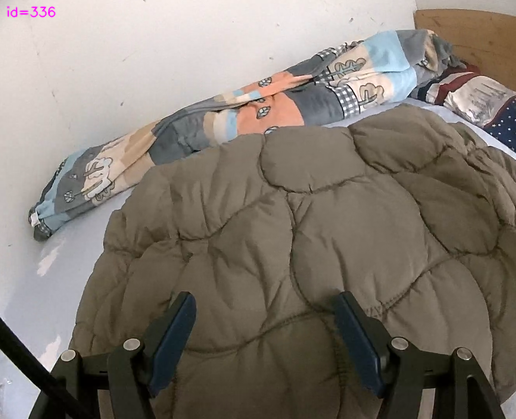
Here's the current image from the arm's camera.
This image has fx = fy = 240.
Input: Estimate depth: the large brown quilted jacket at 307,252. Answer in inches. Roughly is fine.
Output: 6 inches from the camera.
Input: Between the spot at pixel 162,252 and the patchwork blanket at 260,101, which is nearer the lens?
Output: I'd say the spot at pixel 162,252.
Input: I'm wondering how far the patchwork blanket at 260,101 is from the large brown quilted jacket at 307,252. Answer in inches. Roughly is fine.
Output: Close to 25 inches.
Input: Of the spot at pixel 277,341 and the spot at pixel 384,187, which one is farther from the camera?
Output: The spot at pixel 384,187.
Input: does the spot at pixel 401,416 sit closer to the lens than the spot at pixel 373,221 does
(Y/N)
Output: Y
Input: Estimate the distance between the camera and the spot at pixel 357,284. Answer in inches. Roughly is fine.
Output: Looks like 5 inches.
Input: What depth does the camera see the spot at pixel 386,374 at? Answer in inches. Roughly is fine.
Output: About 2 inches.
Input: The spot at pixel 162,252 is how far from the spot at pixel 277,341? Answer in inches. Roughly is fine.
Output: Roughly 5 inches.
